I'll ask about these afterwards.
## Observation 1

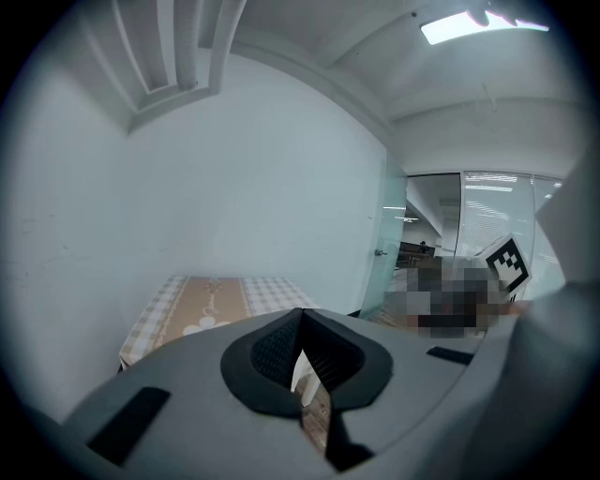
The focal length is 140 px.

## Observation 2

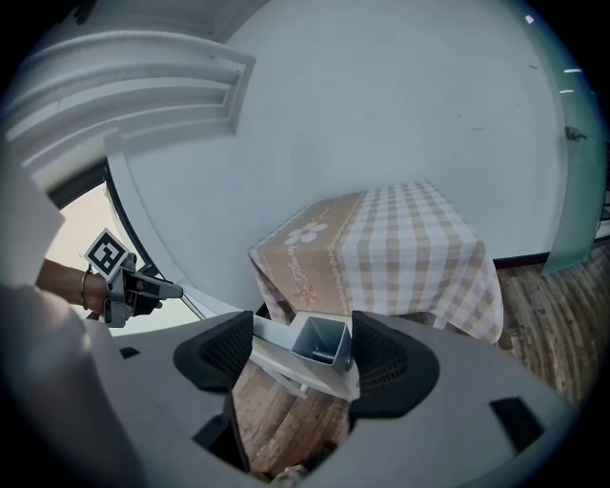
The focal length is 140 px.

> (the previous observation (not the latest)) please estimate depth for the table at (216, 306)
53.2 centimetres
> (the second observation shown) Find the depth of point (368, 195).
69.5 centimetres
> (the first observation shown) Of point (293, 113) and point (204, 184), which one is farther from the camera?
point (293, 113)
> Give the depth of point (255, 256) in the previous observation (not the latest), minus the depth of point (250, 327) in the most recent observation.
85.7 centimetres
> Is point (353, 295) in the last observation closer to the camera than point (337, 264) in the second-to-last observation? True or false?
true
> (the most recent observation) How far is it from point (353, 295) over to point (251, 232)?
103.2 centimetres
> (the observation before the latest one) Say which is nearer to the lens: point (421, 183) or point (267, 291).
point (267, 291)
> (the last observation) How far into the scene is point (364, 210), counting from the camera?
54.9 centimetres
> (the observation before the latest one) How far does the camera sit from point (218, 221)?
78.6 centimetres
